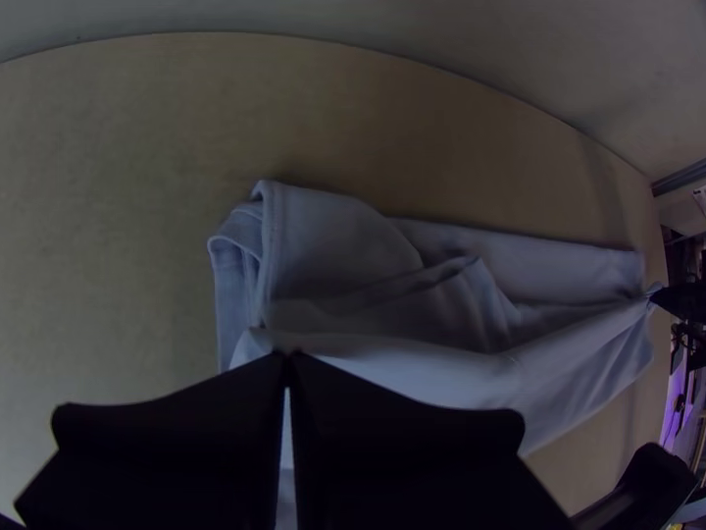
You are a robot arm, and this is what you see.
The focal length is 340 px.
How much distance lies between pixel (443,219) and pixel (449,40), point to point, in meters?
0.194 meters

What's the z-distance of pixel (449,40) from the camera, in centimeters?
28.3 centimeters

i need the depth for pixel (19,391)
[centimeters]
12.8 centimeters

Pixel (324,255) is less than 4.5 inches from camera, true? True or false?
false

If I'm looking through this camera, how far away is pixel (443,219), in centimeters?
26.7 centimeters

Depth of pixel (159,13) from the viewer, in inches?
7.7 inches

